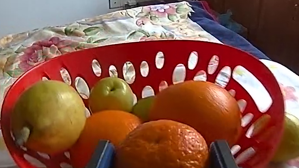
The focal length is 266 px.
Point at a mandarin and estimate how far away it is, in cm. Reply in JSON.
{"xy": [163, 166], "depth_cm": 10.1}
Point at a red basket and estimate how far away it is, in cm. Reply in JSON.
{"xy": [269, 90], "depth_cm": 23.3}
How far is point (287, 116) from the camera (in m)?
0.26
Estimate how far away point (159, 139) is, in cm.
11.0
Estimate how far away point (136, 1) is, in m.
2.12
